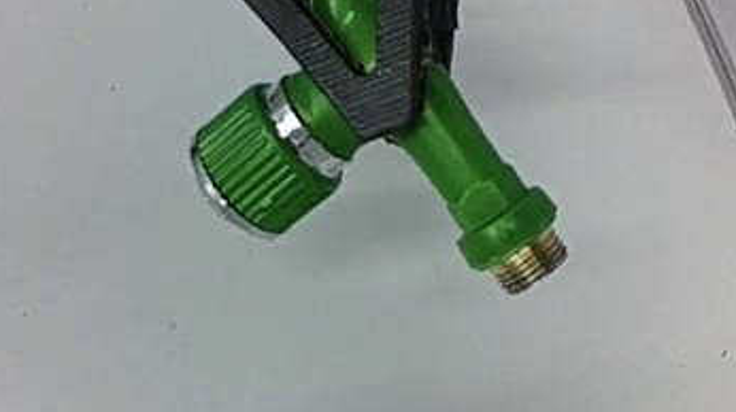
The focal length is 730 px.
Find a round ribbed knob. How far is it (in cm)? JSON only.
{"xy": [258, 181], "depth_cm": 18.7}
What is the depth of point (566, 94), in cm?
50.9
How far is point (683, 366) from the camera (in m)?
0.47
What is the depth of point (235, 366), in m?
0.38
